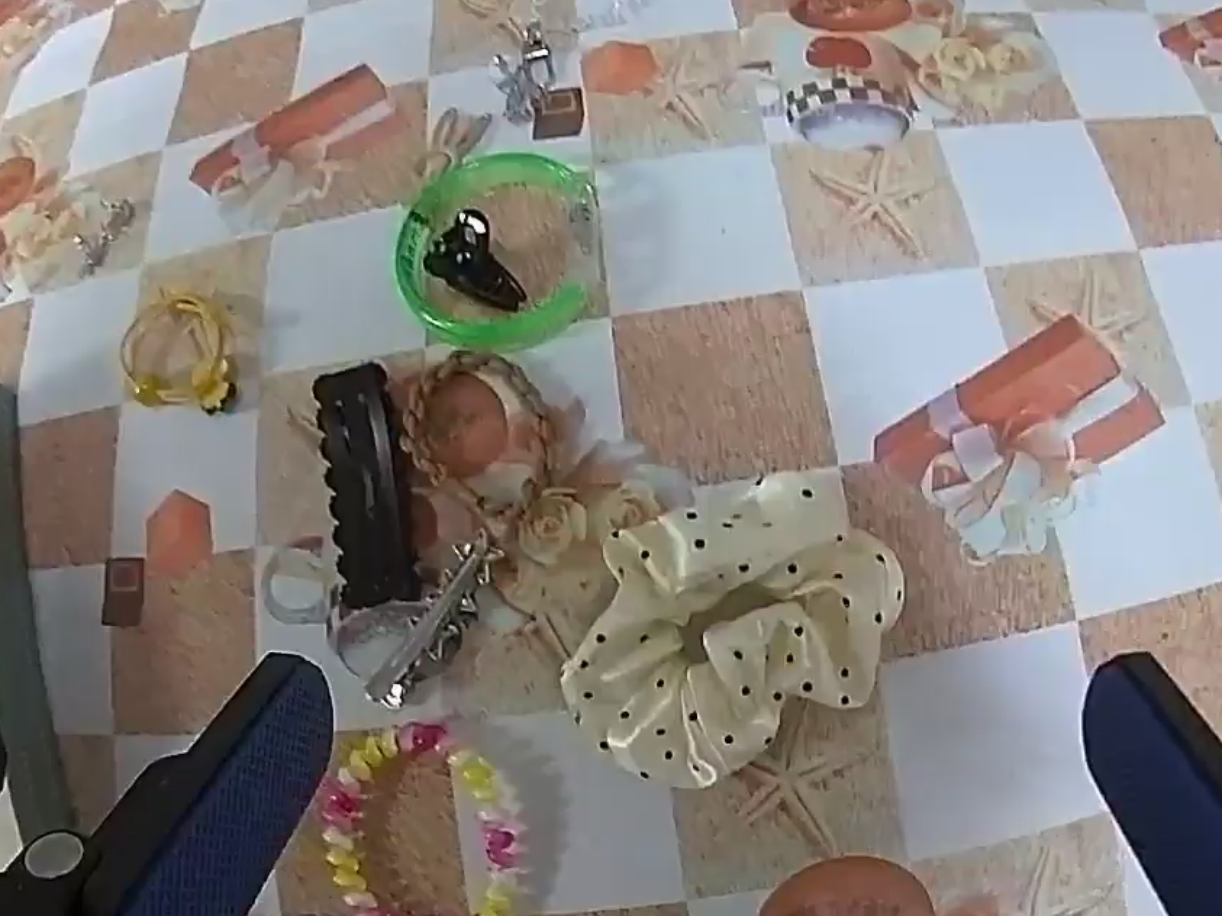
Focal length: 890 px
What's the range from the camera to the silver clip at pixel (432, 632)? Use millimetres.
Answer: About 257 mm from the camera.
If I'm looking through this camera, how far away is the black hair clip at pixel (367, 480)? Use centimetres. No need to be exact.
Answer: That's 28 cm.
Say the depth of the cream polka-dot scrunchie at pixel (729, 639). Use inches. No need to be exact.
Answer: Roughly 9 in from the viewpoint.
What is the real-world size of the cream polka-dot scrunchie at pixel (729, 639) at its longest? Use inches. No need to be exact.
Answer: It measures roughly 4 in.
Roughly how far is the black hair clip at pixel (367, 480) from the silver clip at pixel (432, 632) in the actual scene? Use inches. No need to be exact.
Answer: ~2 in
